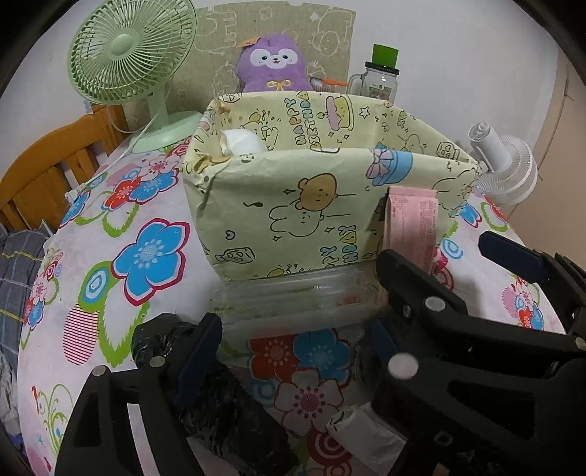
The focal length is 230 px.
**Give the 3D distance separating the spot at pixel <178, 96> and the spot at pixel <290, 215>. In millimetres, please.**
519mm

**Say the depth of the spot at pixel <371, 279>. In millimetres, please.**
168mm

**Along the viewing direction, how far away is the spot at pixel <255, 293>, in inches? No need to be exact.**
6in

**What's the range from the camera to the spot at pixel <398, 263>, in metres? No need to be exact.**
0.09m

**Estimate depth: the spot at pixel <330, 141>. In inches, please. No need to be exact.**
9in

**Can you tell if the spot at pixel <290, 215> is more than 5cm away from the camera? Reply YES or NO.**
YES

